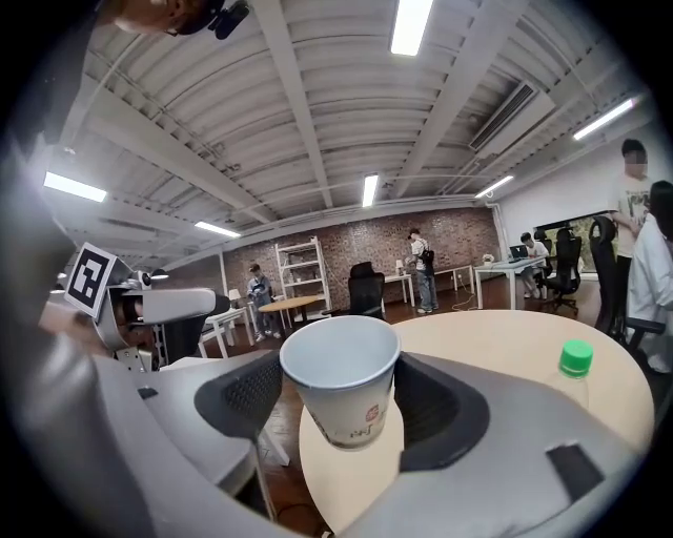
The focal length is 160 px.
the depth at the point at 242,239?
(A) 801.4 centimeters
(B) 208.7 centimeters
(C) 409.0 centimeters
C
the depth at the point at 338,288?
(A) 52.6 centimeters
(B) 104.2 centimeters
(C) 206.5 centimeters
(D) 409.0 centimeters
D
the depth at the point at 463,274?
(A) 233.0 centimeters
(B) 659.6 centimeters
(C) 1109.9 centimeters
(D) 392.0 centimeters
D
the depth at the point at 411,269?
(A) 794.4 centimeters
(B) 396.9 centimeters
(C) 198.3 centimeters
B
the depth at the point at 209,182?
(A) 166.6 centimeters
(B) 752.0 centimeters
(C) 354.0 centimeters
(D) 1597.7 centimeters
A
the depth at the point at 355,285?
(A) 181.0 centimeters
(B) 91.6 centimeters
A
